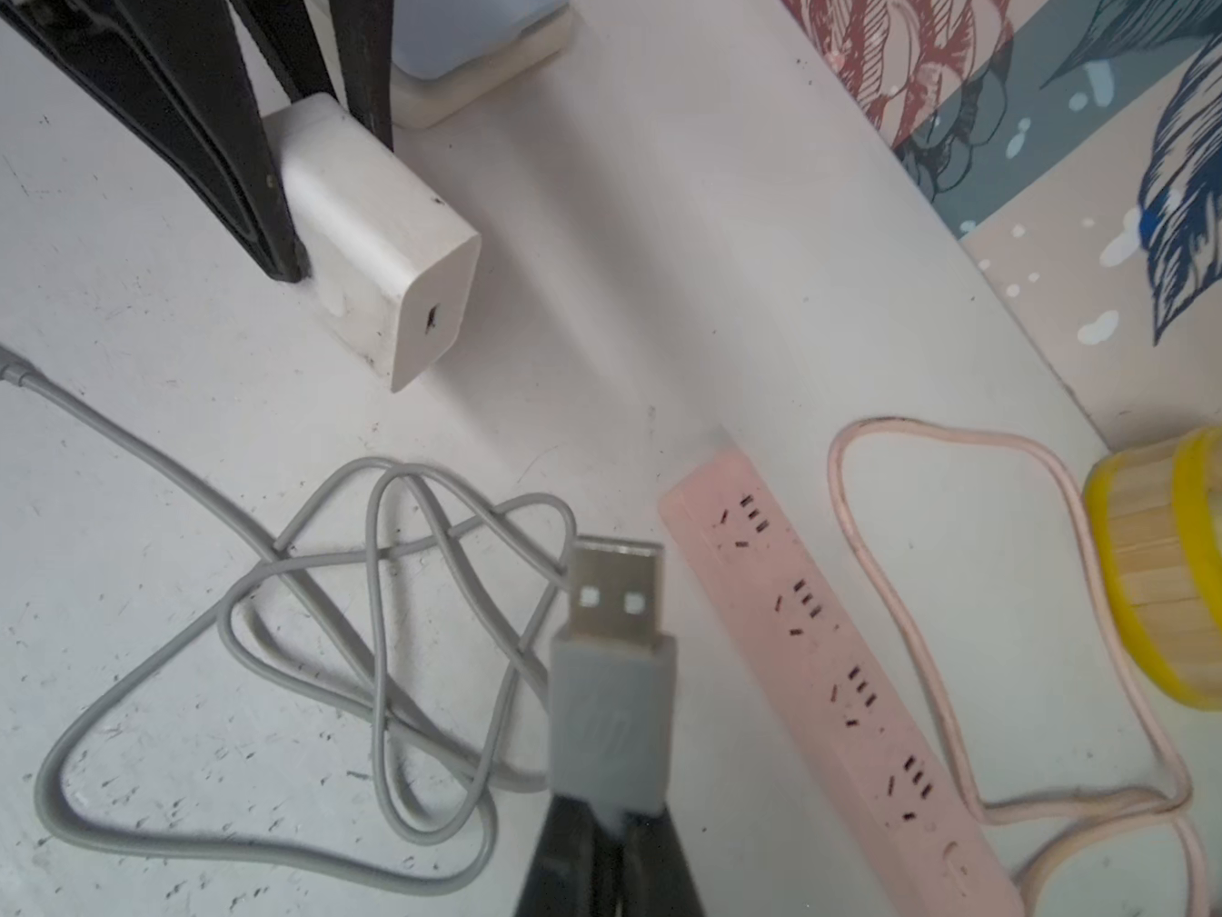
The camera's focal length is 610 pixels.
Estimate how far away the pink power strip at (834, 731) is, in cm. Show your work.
True span ≈ 4.9 cm
Opposite edges: (801, 752), (896, 694)
Apparent span = √((896 − 801)² + (752 − 694)²) = 111 px
Distance from the camera = focal length × true span ÷ apparent span = 610 × 4.9 ÷ 111 = 26.9 cm
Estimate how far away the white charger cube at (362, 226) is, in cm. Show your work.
True span ≈ 3.9 cm
Opposite edges: (312, 277), (415, 174)
Apparent span = √((415 − 312)² + (277 − 174)²) = 146 px
Distance from the camera = focal length × true span ÷ apparent span = 610 × 3.9 ÷ 146 = 16.3 cm
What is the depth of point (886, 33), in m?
0.48
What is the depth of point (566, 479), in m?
0.28
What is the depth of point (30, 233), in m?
0.23
